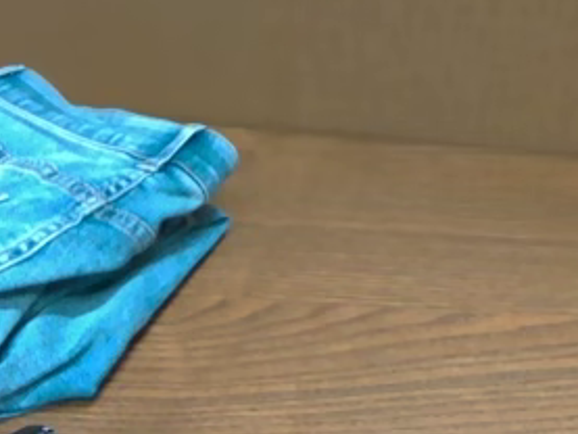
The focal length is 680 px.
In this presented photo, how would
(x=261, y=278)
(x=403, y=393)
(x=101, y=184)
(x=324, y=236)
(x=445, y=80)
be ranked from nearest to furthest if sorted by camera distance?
(x=403, y=393) → (x=101, y=184) → (x=261, y=278) → (x=324, y=236) → (x=445, y=80)

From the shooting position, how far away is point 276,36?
1.891 ft

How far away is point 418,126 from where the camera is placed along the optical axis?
61.0 cm

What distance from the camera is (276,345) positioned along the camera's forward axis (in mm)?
371

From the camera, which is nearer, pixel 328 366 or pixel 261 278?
pixel 328 366

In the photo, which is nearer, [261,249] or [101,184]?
[101,184]

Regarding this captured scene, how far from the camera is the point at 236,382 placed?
345 millimetres

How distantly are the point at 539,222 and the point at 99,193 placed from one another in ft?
1.028

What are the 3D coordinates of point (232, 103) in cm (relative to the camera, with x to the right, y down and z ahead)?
(-4.7, -10.0, 61.6)

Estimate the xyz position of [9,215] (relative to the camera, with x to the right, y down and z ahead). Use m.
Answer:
(-0.136, 0.000, 0.359)

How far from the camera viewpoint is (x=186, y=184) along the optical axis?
40.3 cm

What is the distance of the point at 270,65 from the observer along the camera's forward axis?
0.592 metres

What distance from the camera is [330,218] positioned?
0.490 m

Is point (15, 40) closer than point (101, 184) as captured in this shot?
No

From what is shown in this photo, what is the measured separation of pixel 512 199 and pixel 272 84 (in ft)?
0.752

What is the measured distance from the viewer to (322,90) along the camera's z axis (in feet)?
1.968

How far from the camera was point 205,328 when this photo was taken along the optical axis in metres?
0.383

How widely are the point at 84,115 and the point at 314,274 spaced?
0.180 m

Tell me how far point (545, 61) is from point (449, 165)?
0.402 feet

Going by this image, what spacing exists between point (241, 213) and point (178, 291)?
98 millimetres

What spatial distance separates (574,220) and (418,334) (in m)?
0.203

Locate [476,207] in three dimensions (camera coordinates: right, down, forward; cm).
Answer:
(14.6, -0.7, 51.4)

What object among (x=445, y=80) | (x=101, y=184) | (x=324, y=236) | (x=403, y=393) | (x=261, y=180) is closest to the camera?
(x=403, y=393)
